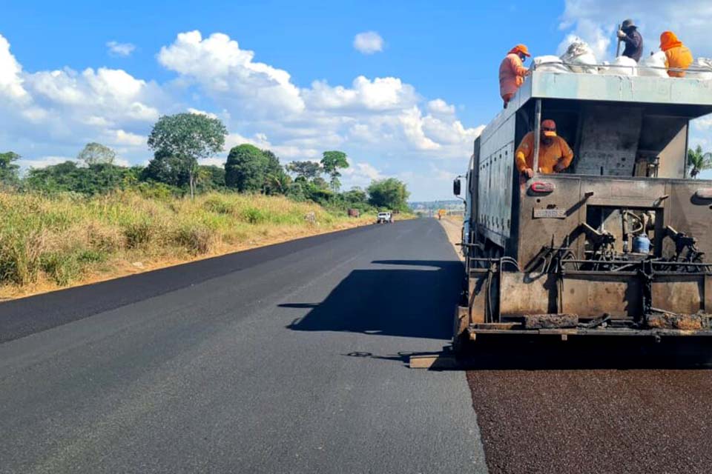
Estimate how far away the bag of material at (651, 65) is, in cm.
654.9
